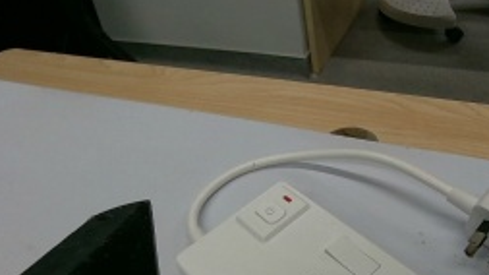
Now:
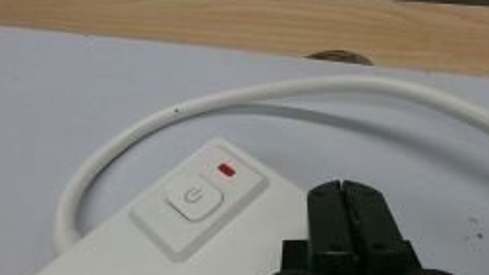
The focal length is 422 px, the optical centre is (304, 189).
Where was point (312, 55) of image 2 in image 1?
[337, 130]
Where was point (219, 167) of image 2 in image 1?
[283, 197]
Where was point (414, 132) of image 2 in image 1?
[394, 184]
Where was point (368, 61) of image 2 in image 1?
[374, 135]
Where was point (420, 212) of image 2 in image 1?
[392, 228]
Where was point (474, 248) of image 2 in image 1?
[419, 248]
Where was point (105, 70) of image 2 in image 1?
[205, 135]
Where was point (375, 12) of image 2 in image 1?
[382, 101]
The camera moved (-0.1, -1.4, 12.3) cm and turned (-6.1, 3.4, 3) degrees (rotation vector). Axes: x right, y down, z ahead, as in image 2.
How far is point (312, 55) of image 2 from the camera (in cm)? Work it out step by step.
Same point in image 1: (337, 130)
Lens distortion: small
Corrected for the turn = (337, 130) rotated by (6.1, -3.4, -3) degrees = (308, 83)
Parallax in y = 83 - 55 = 28 px
Pixels from centre = 83 - 189 = -106 px
Depth = (focal length * move down - pixels from centre * move ahead) / parallax = (422 * (-1.4) - (-106) * 12.3) / 28 = (-590.8 - (-1303.8)) / 28 = 713 / 28 = 25.5 cm
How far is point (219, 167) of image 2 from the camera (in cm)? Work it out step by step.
Same point in image 1: (283, 197)
Lens distortion: small
Corrected for the turn = (283, 197) rotated by (6.1, -3.4, -3) degrees = (257, 154)
Parallax in x = 257 - 219 = 38 px
Pixels from centre = 257 - 304 = -47 px
Depth = (focal length * move right - pixels from centre * move ahead) / parallax = (422 * (-0.1) - (-47) * 12.3) / 38 = (-42.2 - (-578.1)) / 38 = 535.9 / 38 = 14.1 cm
